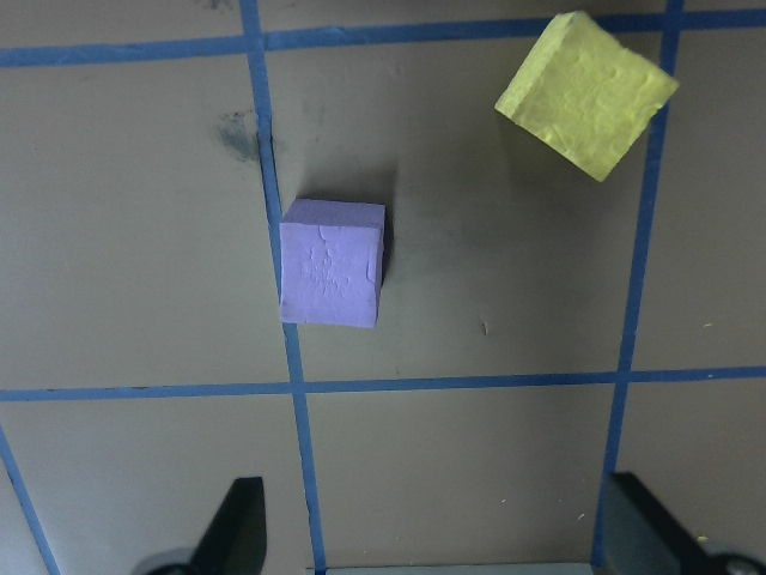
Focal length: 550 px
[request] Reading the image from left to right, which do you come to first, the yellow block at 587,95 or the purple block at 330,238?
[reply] The purple block
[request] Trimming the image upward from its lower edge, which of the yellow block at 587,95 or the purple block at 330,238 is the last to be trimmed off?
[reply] The yellow block
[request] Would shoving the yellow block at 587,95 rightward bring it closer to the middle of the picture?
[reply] No
